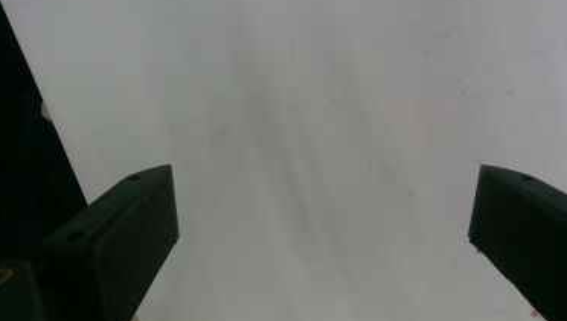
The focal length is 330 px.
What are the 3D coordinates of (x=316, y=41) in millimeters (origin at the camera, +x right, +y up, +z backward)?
(16, 57, -157)

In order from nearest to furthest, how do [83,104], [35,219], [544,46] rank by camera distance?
[544,46]
[83,104]
[35,219]

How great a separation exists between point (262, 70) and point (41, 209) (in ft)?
0.814

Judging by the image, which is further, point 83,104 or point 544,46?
point 83,104

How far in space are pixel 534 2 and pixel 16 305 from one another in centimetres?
20.3

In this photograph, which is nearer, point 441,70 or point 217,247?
point 441,70

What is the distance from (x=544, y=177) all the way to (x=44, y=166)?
36.5 centimetres

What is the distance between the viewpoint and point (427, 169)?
16.1cm

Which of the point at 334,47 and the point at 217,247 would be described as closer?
the point at 334,47

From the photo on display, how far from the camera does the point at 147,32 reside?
0.540 feet

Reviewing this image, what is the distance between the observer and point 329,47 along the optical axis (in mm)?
157

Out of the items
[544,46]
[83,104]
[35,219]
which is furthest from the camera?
[35,219]

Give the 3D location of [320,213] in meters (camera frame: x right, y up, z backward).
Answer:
(0.019, -0.027, -0.170)

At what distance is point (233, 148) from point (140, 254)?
0.316 ft

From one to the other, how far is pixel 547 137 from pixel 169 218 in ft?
0.558

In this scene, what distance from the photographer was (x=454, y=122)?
0.513 feet

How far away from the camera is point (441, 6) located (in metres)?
0.149

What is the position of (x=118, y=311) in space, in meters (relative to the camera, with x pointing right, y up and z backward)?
(-0.033, -0.031, -0.068)

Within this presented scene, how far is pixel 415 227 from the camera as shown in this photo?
166 mm

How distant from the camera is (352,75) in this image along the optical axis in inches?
6.20

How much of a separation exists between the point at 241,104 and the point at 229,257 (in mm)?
82

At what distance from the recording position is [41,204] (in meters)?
0.287

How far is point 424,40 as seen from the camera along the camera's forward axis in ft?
0.498
